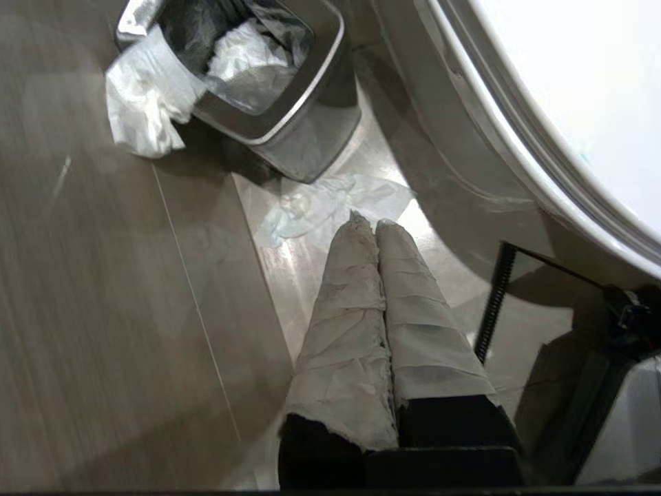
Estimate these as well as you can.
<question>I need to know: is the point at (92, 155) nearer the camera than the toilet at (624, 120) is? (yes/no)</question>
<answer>no</answer>
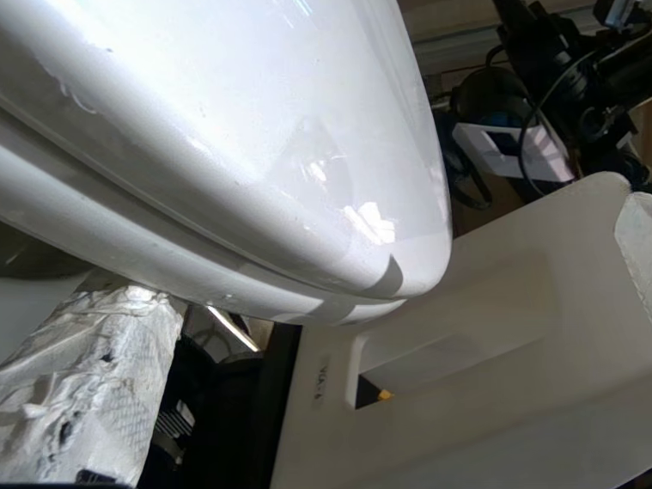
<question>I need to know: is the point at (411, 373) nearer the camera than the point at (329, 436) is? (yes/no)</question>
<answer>no</answer>
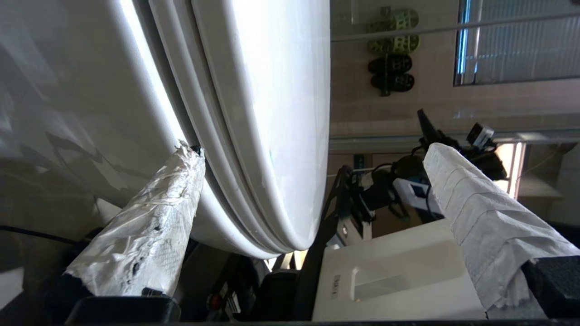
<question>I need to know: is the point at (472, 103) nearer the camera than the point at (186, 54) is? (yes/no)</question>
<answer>no</answer>
